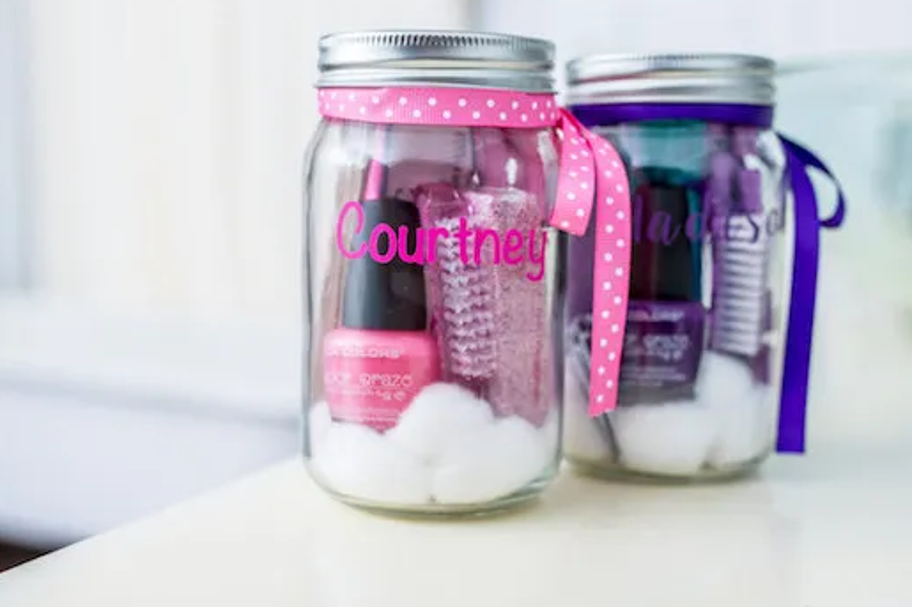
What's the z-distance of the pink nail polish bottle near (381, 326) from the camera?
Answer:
Approx. 51 centimetres.
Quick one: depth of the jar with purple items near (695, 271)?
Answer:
Approx. 56 centimetres.
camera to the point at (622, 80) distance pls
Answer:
Approx. 56 centimetres.
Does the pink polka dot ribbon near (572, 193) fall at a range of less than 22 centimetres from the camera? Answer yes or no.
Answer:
No.
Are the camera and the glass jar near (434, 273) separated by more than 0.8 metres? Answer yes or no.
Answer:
No.
